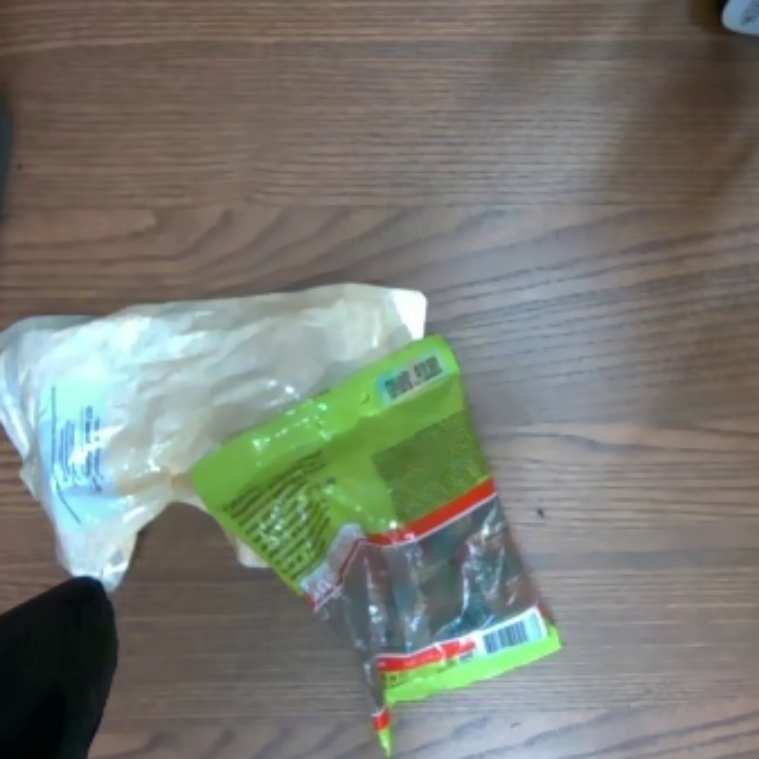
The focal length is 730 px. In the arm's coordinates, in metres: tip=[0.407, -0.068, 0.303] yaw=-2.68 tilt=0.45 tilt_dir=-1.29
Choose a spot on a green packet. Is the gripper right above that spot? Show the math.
Green packet: at (347, 487)
Where the gripper would land: (438, 420)
Offset right in the image ≈ -0.045 m
Offset up in the image ≈ -0.032 m
Image right, in the arm's axes = (cos(yaw), sin(yaw)) = (cos(-2.68), sin(-2.68)) = (-0.895, -0.445)
Image up, in the arm's axes = (-sin(yaw), cos(yaw)) = (0.445, -0.895)
Move = offset right × image right + offset up × image up = -0.045 × (-0.895, -0.445) + (-0.032) × (0.445, -0.895) = (0.026, 0.049) m
Goal = tip + move = (0.407, -0.068) + (0.026, 0.049) = (0.433, -0.019) m
Distance to move = √(0.026² + 0.049²) = 0.055 m
Lined up (within 0.02 m)? 0.055 ≥ 0.02, so no
